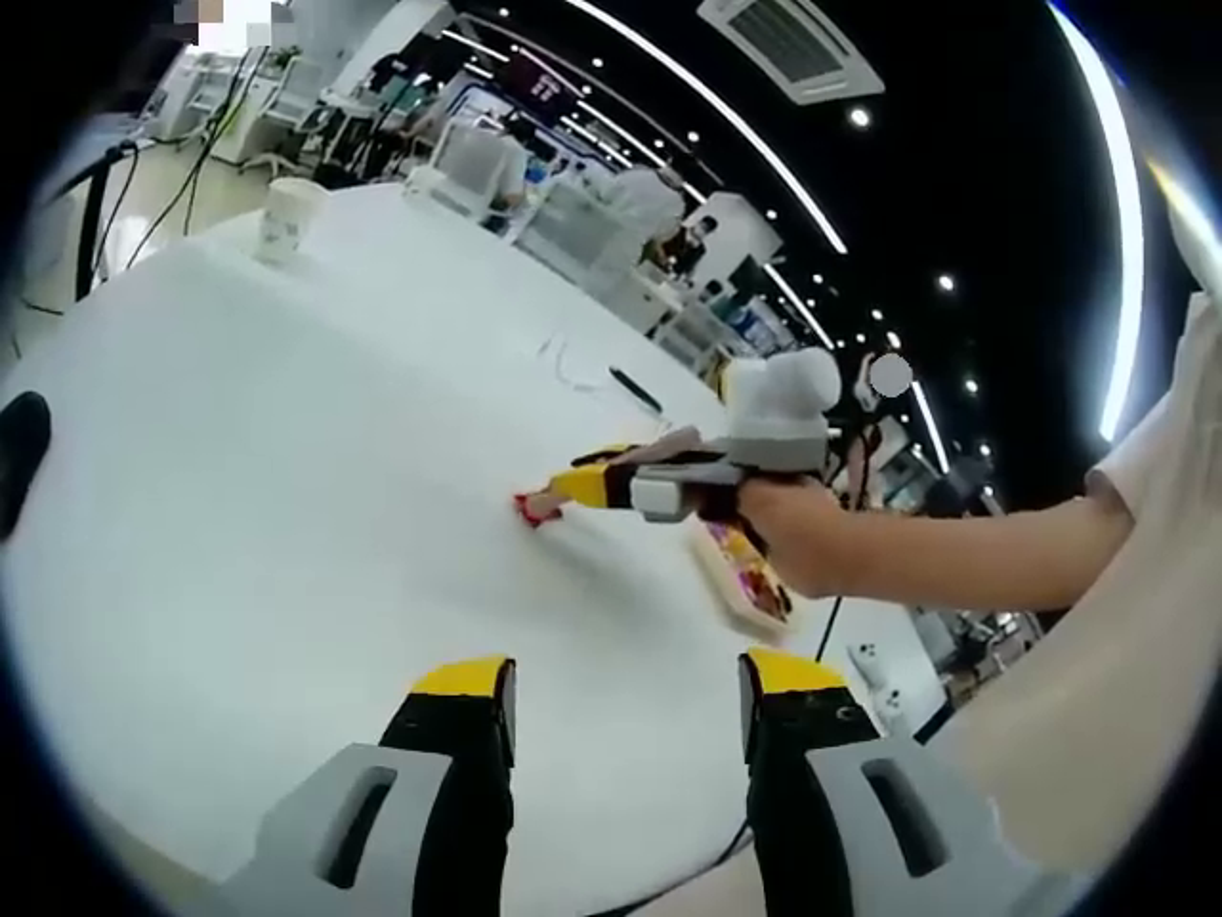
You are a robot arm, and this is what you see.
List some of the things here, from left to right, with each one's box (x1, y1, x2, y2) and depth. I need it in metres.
white office chair: [430, 122, 510, 220], 1.431 m
white office chair: [514, 181, 645, 300], 1.667 m
white office chair: [653, 304, 737, 374], 3.155 m
wooden tray: [689, 523, 794, 636], 0.441 m

